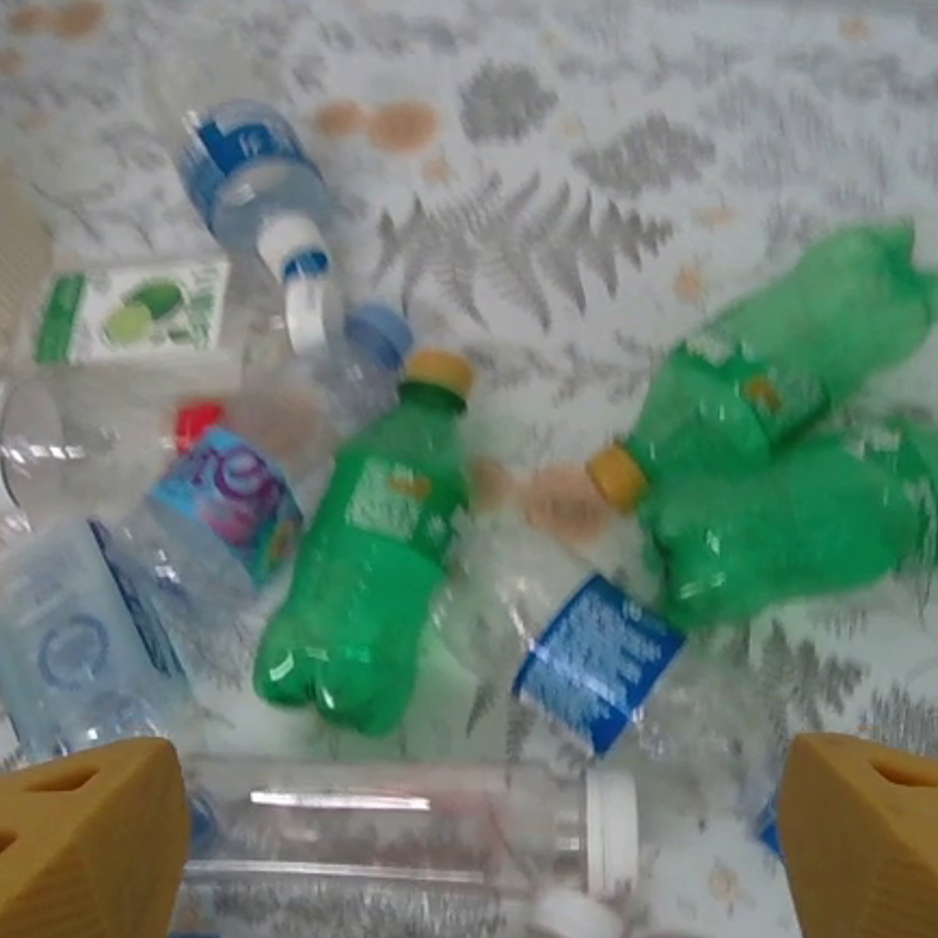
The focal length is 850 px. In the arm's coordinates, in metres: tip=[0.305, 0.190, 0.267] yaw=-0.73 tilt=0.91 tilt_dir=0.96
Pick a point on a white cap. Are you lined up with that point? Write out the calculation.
White cap: at (612, 831)
Going straight down, the gripper lands at: (578, 842)
Gap right in the image ≈ 0.011 m
Gap up in the image ≈ 0.003 m
Image right, in the arm's axes = (cos(yaw), sin(yaw)) = (cos(-0.73), sin(-0.73)) = (0.745, -0.667)
Image up, in the arm's axes = (-sin(yaw), cos(yaw)) = (0.667, 0.745)
Move = gap right × image right + gap up × image up = 0.011 × (0.745, -0.667) + 0.003 × (0.667, 0.745) = (0.010, -0.005) m
Goal = tip + move = (0.305, 0.190) + (0.010, -0.005) = (0.315, 0.185) m
Distance to move = √(0.010² + (-0.005)²) = 0.011 m
Lined up (within 0.02 m)? 0.011 < 0.02, so yes
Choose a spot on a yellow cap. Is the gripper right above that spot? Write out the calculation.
Yellow cap: at (437, 372)
Going straight down, the gripper lands at: (578, 842)
Gap right in the image ≈ -0.051 m
Gap up in the image ≈ 0.186 m
Image right, in the arm's axes = (cos(yaw), sin(yaw)) = (cos(-0.73), sin(-0.73)) = (0.745, -0.667)
Image up, in the arm's axes = (-sin(yaw), cos(yaw)) = (0.667, 0.745)
Move = gap right × image right + gap up × image up = -0.051 × (0.745, -0.667) + 0.186 × (0.667, 0.745) = (0.086, 0.173) m
Goal = tip + move = (0.305, 0.190) + (0.086, 0.173) = (0.391, 0.363) m
Distance to move = √(0.086² + 0.173²) = 0.193 m
Lined up (within 0.02 m)? 0.193 ≥ 0.02, so no
